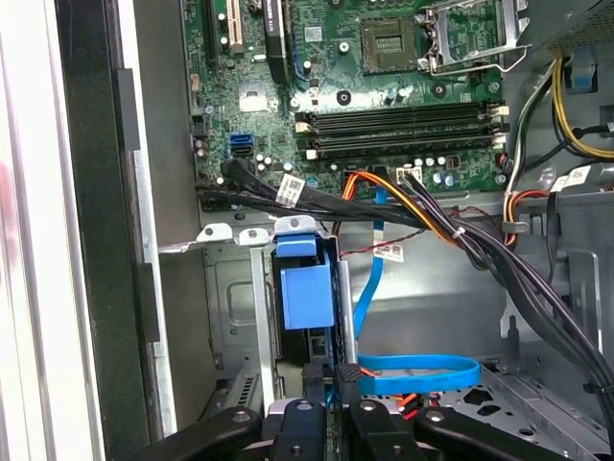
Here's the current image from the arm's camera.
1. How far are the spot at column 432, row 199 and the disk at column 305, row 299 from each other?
134 millimetres
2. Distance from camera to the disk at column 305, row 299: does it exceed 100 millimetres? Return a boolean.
true
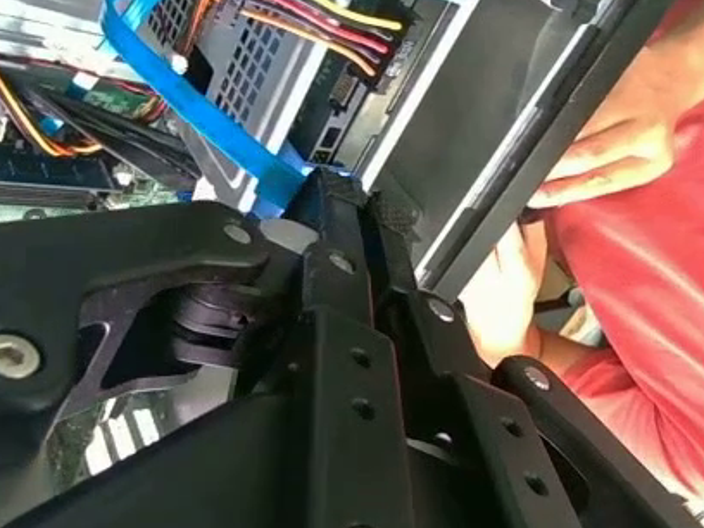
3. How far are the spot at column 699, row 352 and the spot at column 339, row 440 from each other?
737 millimetres
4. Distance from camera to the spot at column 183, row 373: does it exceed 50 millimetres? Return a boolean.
true
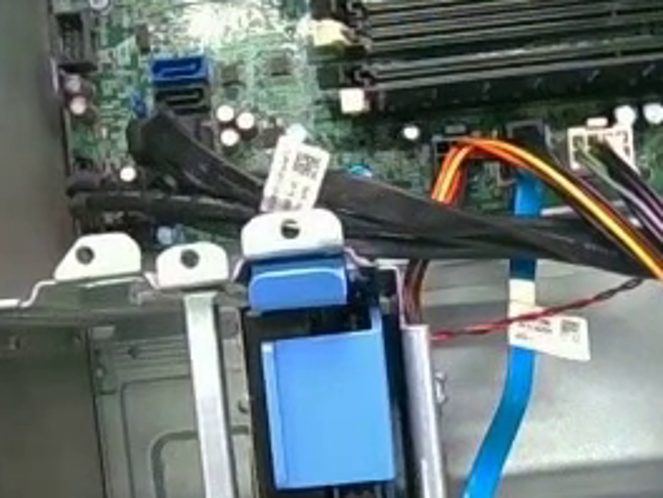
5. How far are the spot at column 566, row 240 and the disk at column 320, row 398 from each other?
114 millimetres
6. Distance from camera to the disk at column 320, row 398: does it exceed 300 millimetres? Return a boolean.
false
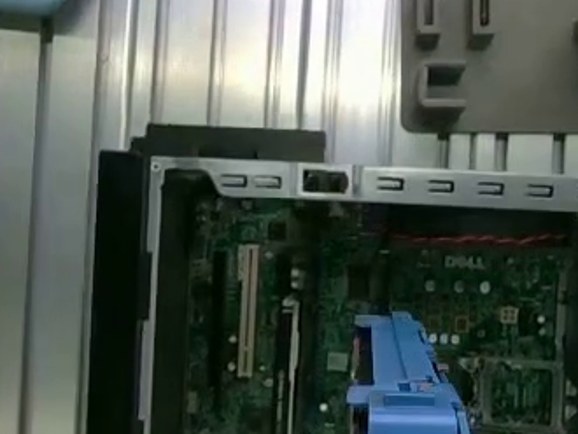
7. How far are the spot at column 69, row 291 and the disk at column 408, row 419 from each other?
411 millimetres
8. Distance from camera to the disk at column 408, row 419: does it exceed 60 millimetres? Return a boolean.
true
